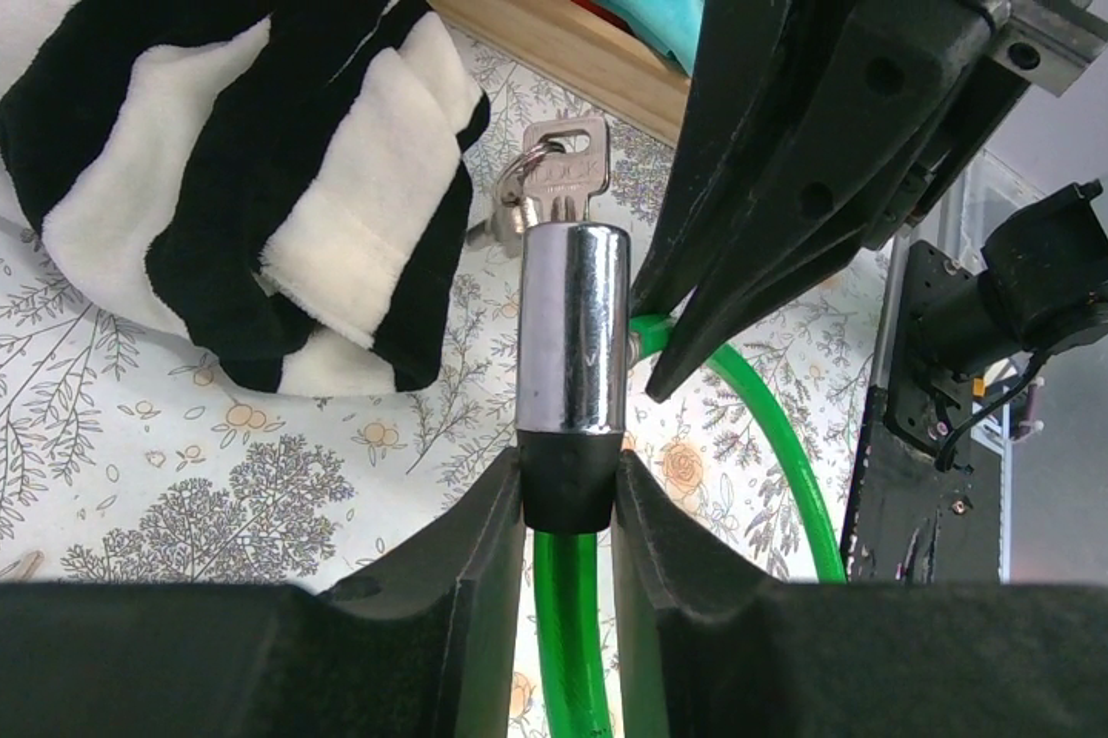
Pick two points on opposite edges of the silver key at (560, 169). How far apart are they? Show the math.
Actual size ~ 1.6 cm
Edges: (531, 169), (608, 169)
Size in pixels = 608 - 531 = 77 px
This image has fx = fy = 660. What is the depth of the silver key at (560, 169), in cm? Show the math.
Distance = focal length * actual size / size in pixels = 660 * 1.6 / 77 = 13.7 cm
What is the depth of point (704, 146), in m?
0.162
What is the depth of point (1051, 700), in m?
0.031
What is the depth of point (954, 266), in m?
0.553
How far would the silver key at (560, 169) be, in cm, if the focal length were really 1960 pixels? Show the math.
Distance = focal length * actual size / size in pixels = 1960 * 1.6 / 77 = 40.7 cm
